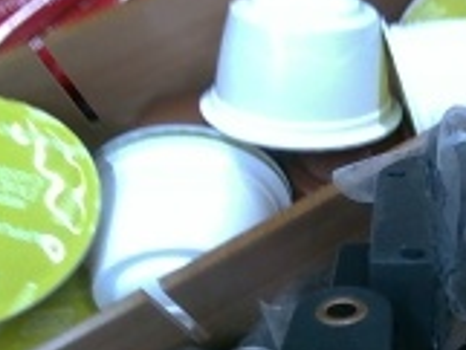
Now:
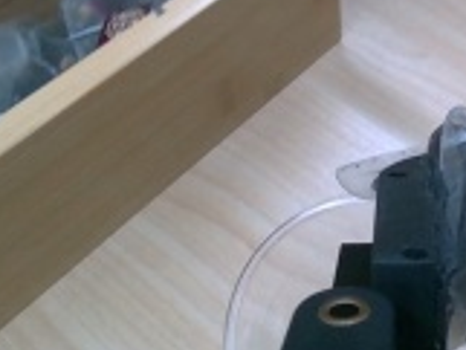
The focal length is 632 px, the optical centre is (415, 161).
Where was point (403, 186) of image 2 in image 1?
on the gripper
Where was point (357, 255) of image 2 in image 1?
on the gripper
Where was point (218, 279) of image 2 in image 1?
out of view
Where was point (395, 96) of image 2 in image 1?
out of view
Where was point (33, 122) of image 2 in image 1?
out of view
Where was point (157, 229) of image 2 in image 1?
out of view
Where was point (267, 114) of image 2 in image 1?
out of view
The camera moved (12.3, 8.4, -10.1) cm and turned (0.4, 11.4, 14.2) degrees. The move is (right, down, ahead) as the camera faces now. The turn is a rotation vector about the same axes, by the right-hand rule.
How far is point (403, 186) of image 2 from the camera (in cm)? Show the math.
In image 1: it moves with the camera, so can't triangulate
Estimated depth ≈ 9.5 cm
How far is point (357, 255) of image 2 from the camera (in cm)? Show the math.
In image 1: it moves with the camera, so can't triangulate
Estimated depth ≈ 9.0 cm
